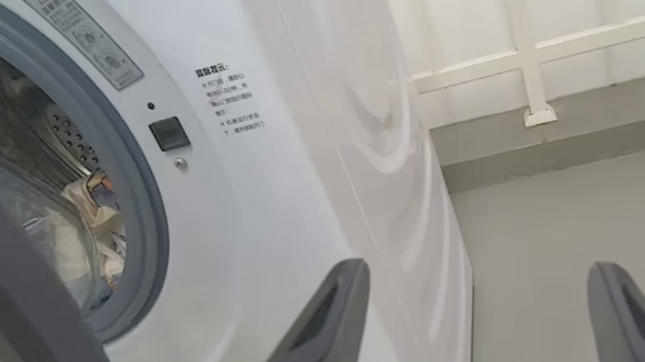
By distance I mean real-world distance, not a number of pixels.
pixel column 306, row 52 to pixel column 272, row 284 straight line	174 millimetres
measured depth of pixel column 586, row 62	1110 millimetres
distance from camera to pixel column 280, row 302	442 millimetres
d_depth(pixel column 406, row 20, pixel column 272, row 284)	662 millimetres
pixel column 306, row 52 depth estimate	410 millimetres
